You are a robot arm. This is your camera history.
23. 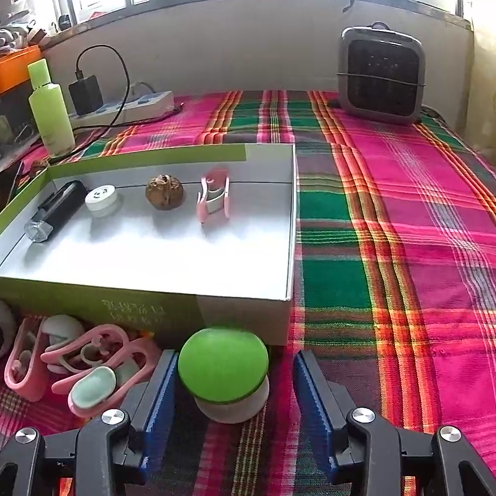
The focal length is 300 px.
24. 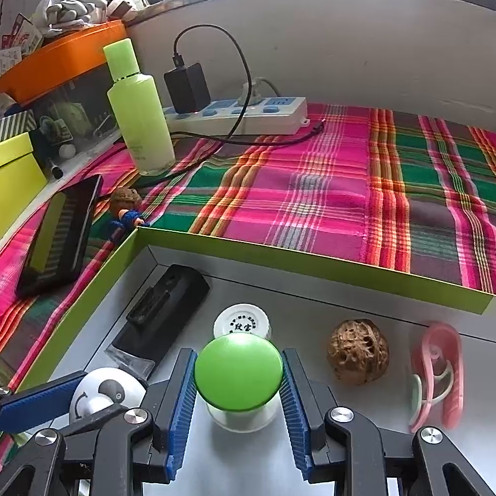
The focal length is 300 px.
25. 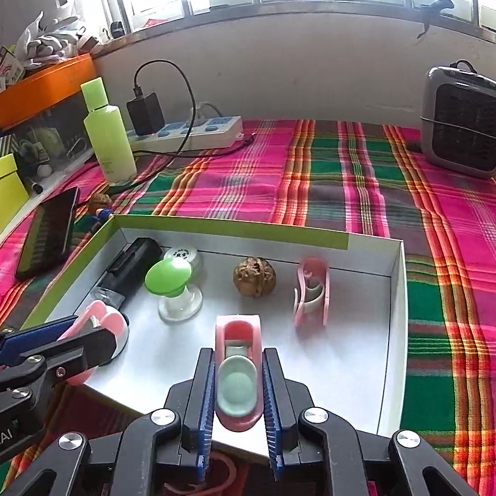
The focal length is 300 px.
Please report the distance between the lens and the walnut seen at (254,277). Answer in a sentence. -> By my estimate, the walnut seen at (254,277) is 19.5 cm from the camera.
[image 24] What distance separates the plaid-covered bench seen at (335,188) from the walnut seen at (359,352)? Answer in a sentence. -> The walnut seen at (359,352) lies at a distance from the plaid-covered bench seen at (335,188) of about 15.5 cm.
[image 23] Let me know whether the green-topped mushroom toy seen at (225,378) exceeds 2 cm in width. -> Yes
